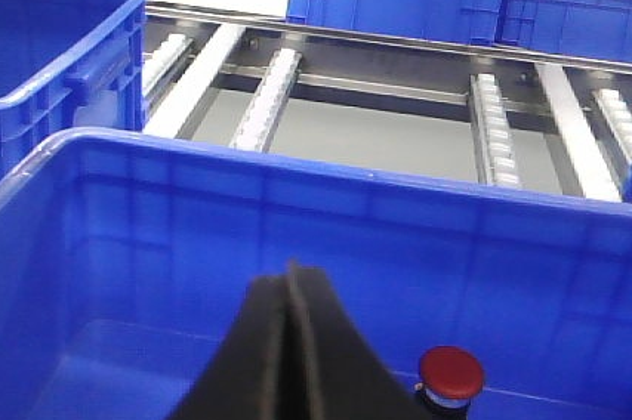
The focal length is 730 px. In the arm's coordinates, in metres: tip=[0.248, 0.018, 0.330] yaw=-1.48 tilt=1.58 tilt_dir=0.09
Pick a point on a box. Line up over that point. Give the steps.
Box: at (395, 182)
Where the gripper would land: below the image
Offset right in the image ≈ 0.083 m
Offset up in the image ≈ 0.325 m
Image right, in the arm's axes = (cos(yaw), sin(yaw)) = (cos(-1.48), sin(-1.48)) = (0.091, -0.996)
Image up, in the arm's axes = (-sin(yaw), cos(yaw)) = (0.996, 0.091)
Move = offset right · image right + offset up · image up = 0.083 · (0.091, -0.996) + 0.325 · (0.996, 0.091) = (0.331, -0.053) m
Goal = tip + move = (0.248, 0.018) + (0.331, -0.053) = (0.579, -0.035) m
Length of the move = √(0.331² + (-0.053)²) = 0.335 m
Lined up to begin with (within 0.02 m)? 0.335 ≥ 0.02, so no
